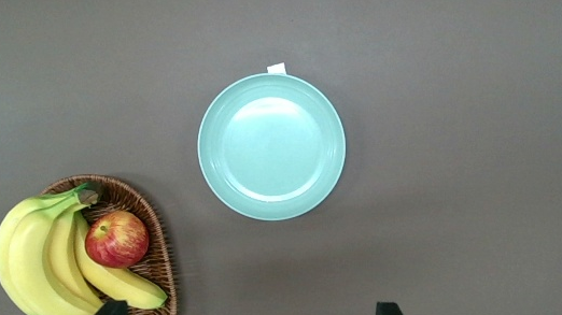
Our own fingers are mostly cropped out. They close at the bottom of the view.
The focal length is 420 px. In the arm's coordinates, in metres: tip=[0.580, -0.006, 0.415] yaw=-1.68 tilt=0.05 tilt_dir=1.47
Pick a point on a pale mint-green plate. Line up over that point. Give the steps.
Pale mint-green plate: at (271, 146)
Spot straight below the gripper: (288, 171)
Offset right in the image ≈ -0.023 m
Offset up in the image ≈ 0.035 m
Image right, in the arm's axes = (cos(yaw), sin(yaw)) = (cos(-1.68), sin(-1.68)) = (-0.109, -0.994)
Image up, in the arm's axes = (-sin(yaw), cos(yaw)) = (0.994, -0.109)
Move = offset right × image right + offset up × image up = -0.023 × (-0.109, -0.994) + 0.035 × (0.994, -0.109) = (0.037, 0.019) m
Target = tip + move = (0.580, -0.006) + (0.037, 0.019) = (0.617, 0.013) m
Distance to move = √(0.037² + 0.019²) = 0.042 m
Lined up before moving (within 0.02 m)? 0.042 ≥ 0.02, so no
